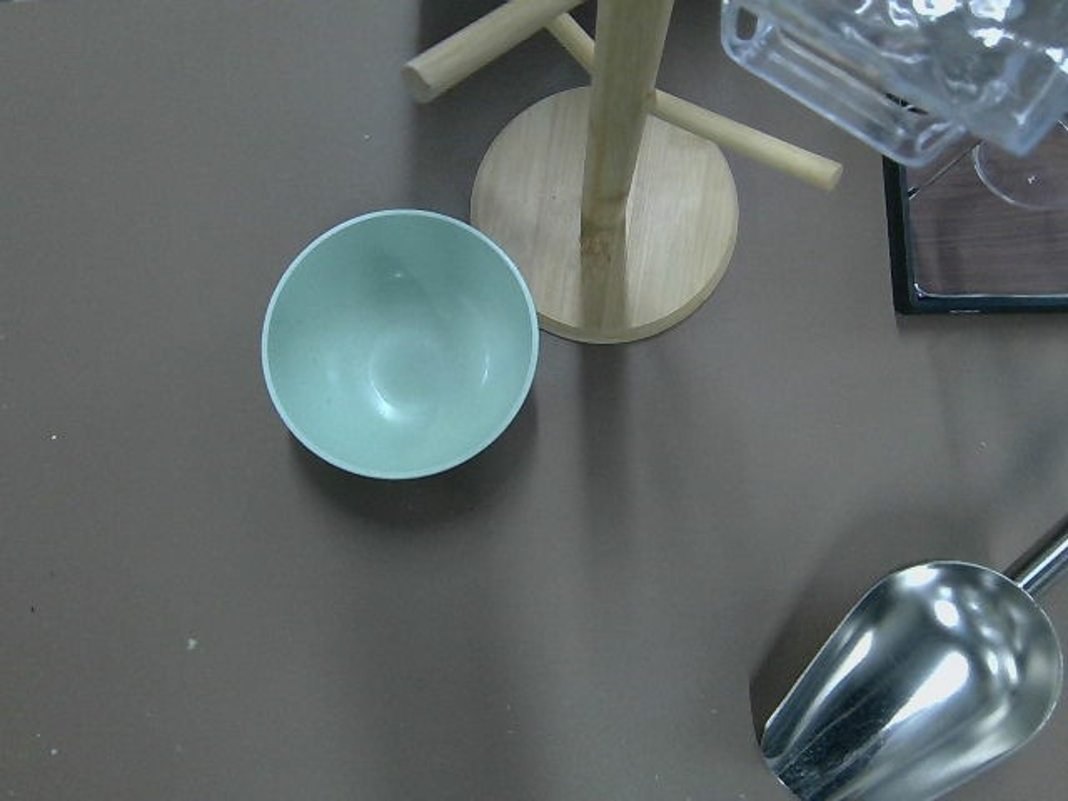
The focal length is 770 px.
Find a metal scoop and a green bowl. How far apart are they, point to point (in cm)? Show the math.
Metal scoop: at (937, 676), depth ≈ 38.2 cm
Green bowl: at (403, 321), depth ≈ 42.8 cm
Difference across the image ≈ 32.7 cm
Depth difference = 42.8 − 38.2 = 4.6 cm
Total distance = √(difference across the image² + depth difference²) = √(32.7² + 4.6²) = 33.0 cm
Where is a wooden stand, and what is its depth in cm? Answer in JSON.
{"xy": [609, 201], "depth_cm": 39.6}
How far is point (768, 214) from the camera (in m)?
0.447
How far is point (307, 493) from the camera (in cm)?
42.4
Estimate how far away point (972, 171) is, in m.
0.444
